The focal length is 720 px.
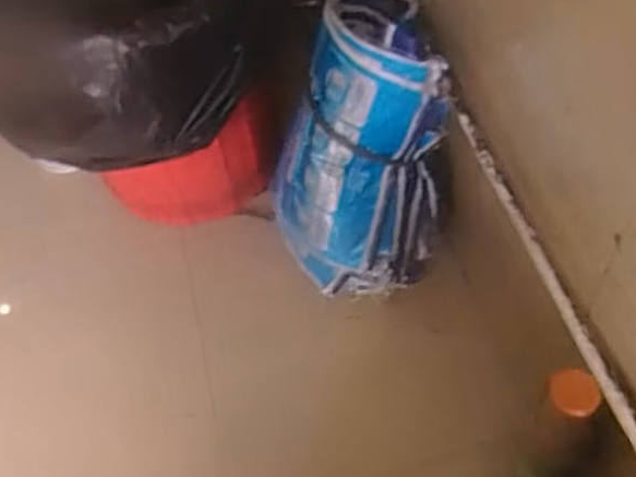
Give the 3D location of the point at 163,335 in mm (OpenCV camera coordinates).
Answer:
(-309, 194, 1481)

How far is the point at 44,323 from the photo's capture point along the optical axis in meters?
1.480

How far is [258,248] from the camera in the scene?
147.8 centimetres

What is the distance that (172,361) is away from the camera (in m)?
1.463

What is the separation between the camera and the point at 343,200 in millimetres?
1232

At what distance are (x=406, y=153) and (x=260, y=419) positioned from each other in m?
0.588

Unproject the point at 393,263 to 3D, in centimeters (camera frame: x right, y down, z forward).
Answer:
(13.5, 4.4, 128.0)

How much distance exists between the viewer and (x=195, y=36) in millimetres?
1095

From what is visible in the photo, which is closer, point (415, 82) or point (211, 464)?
point (415, 82)

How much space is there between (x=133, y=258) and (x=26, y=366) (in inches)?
11.26

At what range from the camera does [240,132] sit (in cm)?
134.6

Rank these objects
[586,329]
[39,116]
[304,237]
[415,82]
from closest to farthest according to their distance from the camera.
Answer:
[586,329], [415,82], [39,116], [304,237]

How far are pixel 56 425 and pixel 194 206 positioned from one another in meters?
0.489

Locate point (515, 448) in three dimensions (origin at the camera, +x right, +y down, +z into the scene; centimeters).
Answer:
(32.4, 34.2, 117.3)

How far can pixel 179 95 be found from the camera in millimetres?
1171

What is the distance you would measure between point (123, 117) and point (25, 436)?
26.08 inches

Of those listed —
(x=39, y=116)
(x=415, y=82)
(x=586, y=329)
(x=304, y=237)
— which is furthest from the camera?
(x=304, y=237)

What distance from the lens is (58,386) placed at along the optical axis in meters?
1.433

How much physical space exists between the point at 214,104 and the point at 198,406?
0.590 meters

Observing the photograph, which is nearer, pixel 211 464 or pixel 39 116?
pixel 39 116

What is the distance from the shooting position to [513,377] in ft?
4.125

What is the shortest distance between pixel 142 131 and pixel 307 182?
0.283 m

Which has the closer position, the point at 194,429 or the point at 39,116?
the point at 39,116
